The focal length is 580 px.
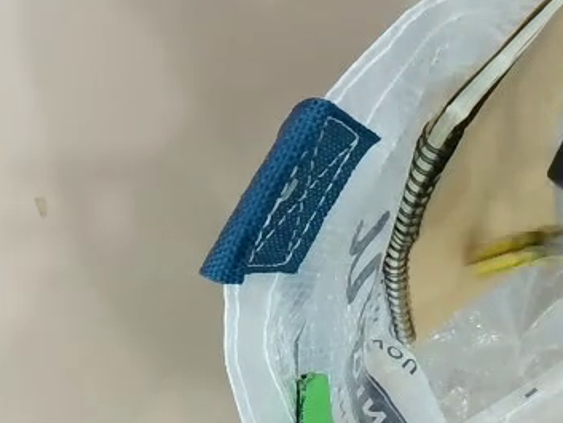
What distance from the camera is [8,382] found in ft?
1.125

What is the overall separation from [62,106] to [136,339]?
15.5 cm

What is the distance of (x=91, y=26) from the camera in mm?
347

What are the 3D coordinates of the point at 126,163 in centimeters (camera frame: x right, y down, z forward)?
(-9.6, -3.1, 35.2)

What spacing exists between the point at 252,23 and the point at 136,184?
0.126m

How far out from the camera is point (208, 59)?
0.357 m

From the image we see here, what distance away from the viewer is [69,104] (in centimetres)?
34.6

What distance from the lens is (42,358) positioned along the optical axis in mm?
346

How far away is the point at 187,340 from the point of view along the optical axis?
0.358 m

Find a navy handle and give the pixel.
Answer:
[284, 195]

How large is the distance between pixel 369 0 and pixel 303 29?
5.0 centimetres

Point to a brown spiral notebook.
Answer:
(484, 179)

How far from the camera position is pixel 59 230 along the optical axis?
347 millimetres

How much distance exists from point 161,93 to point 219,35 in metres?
0.051

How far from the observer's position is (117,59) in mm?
350

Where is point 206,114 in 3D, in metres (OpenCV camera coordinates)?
(-0.047, -0.061, 0.358)
